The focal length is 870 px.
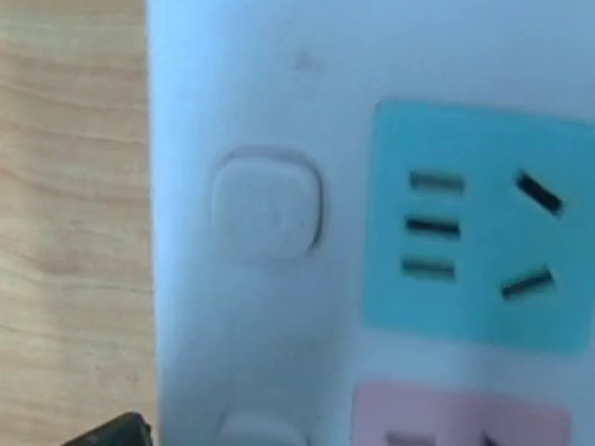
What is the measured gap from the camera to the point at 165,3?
4.83 inches

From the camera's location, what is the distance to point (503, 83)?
0.114m

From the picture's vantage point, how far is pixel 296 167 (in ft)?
0.403

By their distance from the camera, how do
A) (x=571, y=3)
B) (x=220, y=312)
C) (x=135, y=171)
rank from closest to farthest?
(x=571, y=3), (x=220, y=312), (x=135, y=171)

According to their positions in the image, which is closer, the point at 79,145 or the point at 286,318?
the point at 286,318

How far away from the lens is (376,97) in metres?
0.118

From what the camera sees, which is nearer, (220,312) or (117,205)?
(220,312)

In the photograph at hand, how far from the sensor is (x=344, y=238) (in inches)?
4.88

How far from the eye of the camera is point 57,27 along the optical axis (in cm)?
16.8

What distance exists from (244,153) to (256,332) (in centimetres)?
2.7

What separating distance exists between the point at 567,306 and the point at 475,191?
0.070 ft

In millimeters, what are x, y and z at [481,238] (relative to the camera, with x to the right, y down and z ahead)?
(26, 2, 119)

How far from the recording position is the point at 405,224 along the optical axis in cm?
12.1

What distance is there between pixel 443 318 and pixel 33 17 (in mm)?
95

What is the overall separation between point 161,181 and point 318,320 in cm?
3.0

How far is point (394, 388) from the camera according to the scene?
5.07 inches

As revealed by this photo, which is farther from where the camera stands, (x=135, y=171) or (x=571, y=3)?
(x=135, y=171)

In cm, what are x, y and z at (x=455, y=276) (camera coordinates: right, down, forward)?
(2.3, 0.8, 12.2)

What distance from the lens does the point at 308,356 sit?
131 millimetres

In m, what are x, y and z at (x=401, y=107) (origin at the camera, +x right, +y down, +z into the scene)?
(0.014, -0.015, 0.117)

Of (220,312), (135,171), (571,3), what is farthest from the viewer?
(135,171)

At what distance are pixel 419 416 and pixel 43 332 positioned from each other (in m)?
0.090
